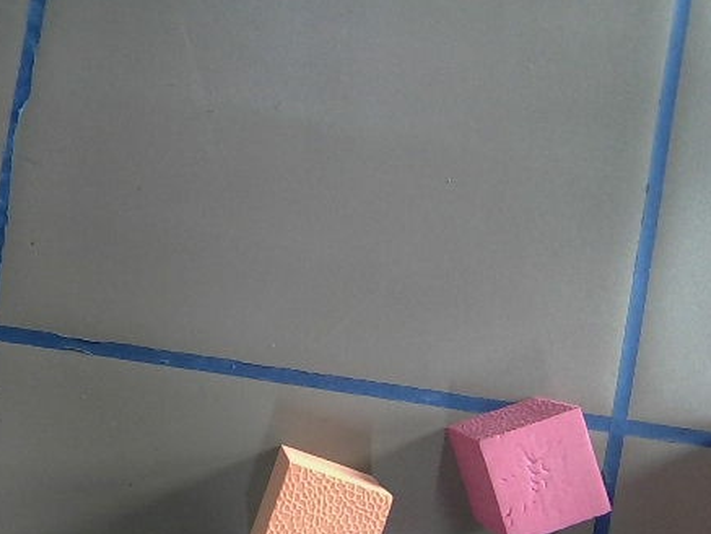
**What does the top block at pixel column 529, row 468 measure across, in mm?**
Close to 73 millimeters.

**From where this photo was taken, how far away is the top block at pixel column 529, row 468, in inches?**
I'd estimate 16.2 inches.

